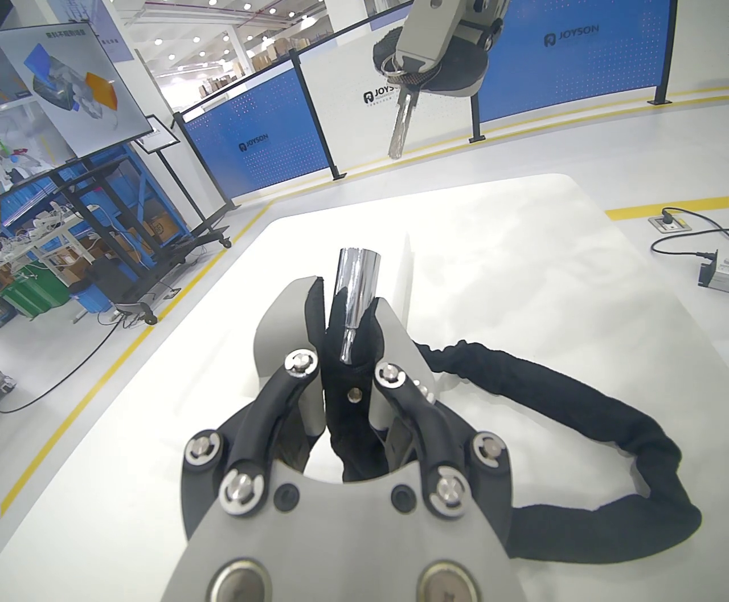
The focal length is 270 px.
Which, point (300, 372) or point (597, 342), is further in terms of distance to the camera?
point (597, 342)

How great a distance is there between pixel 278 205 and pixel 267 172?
0.528m

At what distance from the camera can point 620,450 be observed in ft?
0.526

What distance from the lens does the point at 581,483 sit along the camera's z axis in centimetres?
15.5

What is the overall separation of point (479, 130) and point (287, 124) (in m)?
1.917

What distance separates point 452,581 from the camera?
0.159 ft

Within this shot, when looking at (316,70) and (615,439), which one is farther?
(316,70)

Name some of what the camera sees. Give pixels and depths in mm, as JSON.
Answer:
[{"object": "chrome lock", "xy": [358, 285], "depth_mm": 115}, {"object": "key", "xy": [401, 122], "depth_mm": 150}]

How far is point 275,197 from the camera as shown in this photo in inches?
133.04

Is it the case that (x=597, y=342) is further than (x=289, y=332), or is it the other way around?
(x=597, y=342)

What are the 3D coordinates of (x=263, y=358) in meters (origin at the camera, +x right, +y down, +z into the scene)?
(-0.027, 0.017, 0.088)

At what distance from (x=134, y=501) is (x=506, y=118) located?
10.618 feet

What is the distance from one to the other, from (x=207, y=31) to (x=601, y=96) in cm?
458.6

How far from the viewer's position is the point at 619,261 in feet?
0.896

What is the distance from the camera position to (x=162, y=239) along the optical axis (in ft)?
9.054

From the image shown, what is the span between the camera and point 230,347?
0.290 metres

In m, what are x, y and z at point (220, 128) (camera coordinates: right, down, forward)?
(-1.446, -2.001, 2.981)

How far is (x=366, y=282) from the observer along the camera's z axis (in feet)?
0.381
